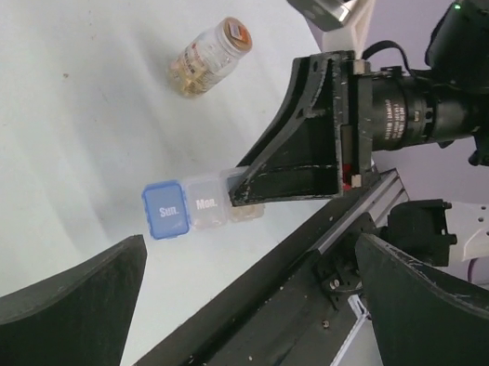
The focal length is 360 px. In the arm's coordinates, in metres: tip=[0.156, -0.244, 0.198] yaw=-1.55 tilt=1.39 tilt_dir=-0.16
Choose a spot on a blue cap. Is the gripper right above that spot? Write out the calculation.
Blue cap: at (163, 198)
Going straight down, the gripper lands at: (79, 293)
Offset right in the picture: about 0.017 m
Offset up in the picture: about 0.057 m
Picture right, in the arm's axes = (cos(yaw), sin(yaw)) = (cos(-1.55), sin(-1.55)) = (0.021, -1.000)
Picture up, in the arm's axes = (-sin(yaw), cos(yaw)) = (1.000, 0.021)
Move = offset right * picture right + offset up * picture up = 0.017 * (0.021, -1.000) + 0.057 * (1.000, 0.021) = (0.057, -0.016) m
Target = tip + move = (0.156, -0.244) + (0.057, -0.016) = (0.213, -0.260) m
Length of the move = sqrt(0.057^2 + (-0.016)^2) = 0.059 m
Lined up (within 0.02 m)? 0.059 >= 0.02, so no
